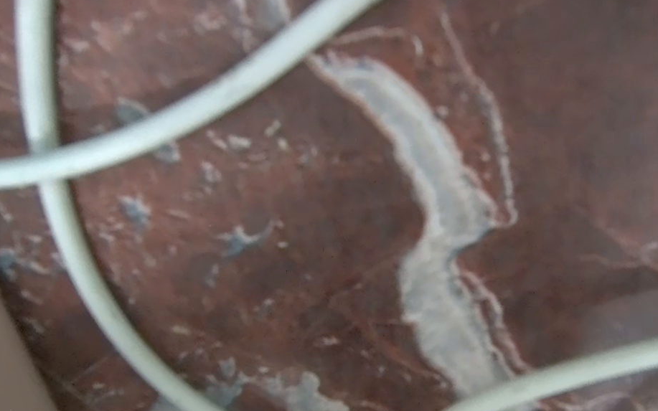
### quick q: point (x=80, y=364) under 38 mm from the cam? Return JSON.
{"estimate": false}

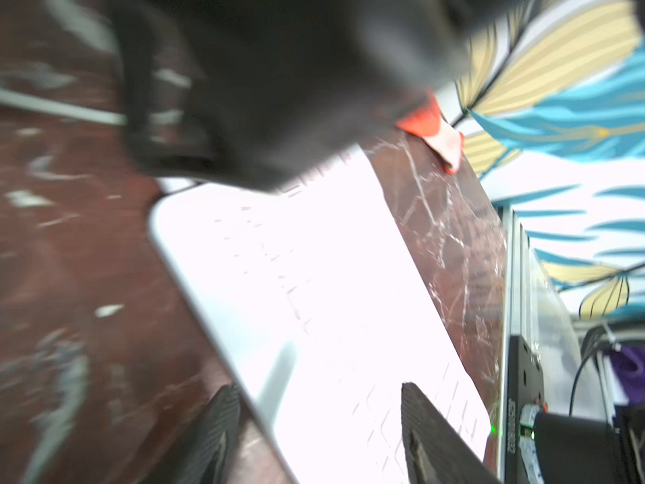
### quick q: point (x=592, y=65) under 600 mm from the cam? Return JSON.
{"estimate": true}

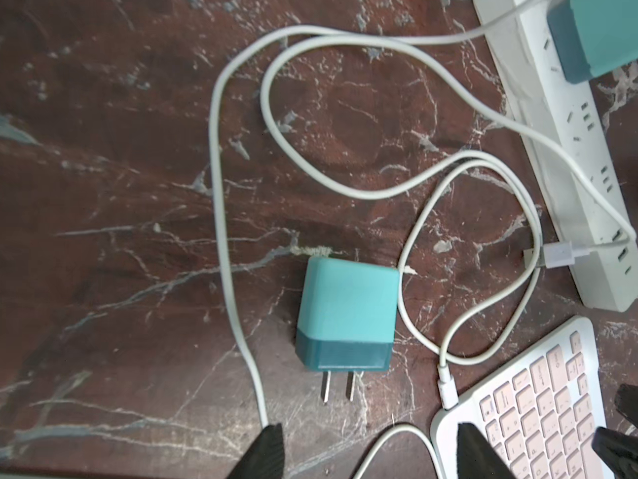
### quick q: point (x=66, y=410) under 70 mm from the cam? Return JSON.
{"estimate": false}

